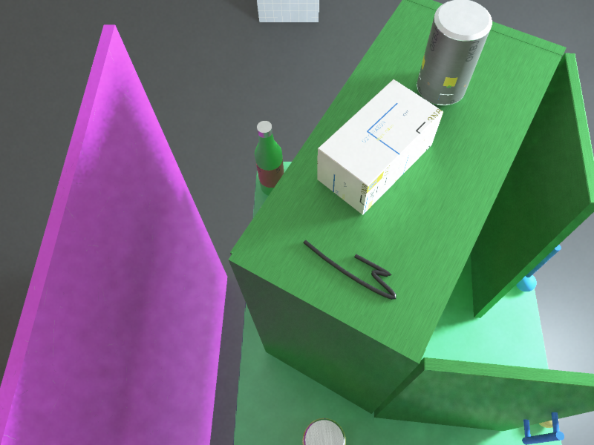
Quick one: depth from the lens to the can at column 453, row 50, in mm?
594
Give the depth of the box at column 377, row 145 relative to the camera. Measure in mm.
576
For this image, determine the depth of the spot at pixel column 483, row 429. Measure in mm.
965
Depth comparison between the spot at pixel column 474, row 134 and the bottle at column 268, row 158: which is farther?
bottle at column 268, row 158
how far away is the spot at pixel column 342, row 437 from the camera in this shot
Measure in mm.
838
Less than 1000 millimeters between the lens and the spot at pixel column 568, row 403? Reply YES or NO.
YES.
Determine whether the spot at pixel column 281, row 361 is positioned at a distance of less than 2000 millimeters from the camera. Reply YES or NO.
YES.
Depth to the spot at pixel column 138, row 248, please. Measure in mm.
1039
